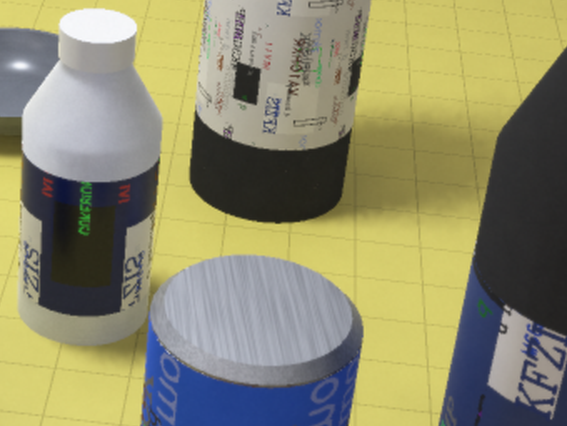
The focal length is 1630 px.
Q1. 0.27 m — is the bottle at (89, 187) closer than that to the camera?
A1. no

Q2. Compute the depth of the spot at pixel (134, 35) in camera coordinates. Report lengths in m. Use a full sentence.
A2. The spot at pixel (134, 35) has a depth from the camera of 0.627 m.

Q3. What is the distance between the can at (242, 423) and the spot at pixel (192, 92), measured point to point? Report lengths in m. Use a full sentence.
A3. distance from the can at (242, 423) to the spot at pixel (192, 92) is roughly 0.413 m

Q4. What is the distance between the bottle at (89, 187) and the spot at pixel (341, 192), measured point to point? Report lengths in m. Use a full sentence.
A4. The actual distance between the bottle at (89, 187) and the spot at pixel (341, 192) is close to 0.190 m.

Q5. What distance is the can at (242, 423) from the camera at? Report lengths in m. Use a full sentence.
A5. The can at (242, 423) sits 0.484 m from the camera.

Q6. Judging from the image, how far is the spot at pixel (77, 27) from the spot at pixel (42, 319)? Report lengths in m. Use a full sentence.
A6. The vector from the spot at pixel (77, 27) to the spot at pixel (42, 319) has a length of 0.127 m.

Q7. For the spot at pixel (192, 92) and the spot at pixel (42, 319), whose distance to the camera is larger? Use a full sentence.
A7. Of the spot at pixel (192, 92) and the spot at pixel (42, 319), the camera is farther from the spot at pixel (192, 92).

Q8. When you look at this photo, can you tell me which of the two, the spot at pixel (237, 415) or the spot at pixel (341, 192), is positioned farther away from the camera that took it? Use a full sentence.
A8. In terms of distance to the camera, between the spot at pixel (237, 415) and the spot at pixel (341, 192) the larger belongs to the spot at pixel (341, 192).

